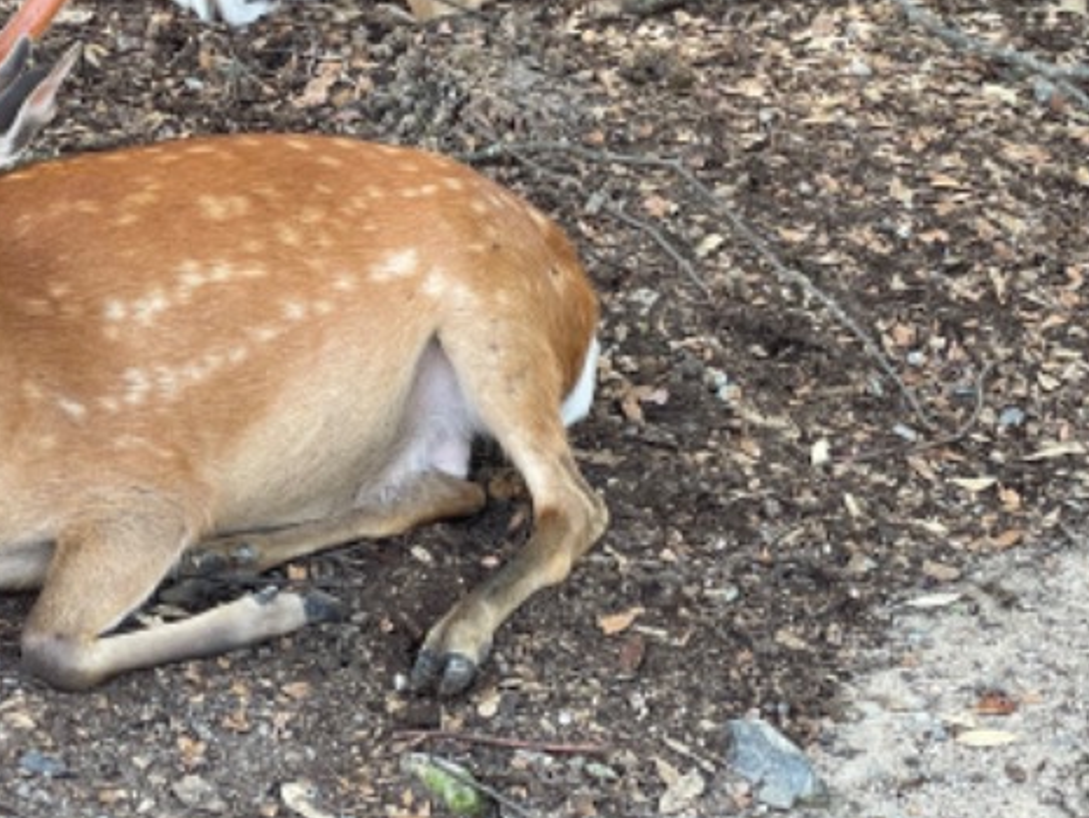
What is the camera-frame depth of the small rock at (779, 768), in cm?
394.7
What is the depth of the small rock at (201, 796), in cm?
383.6
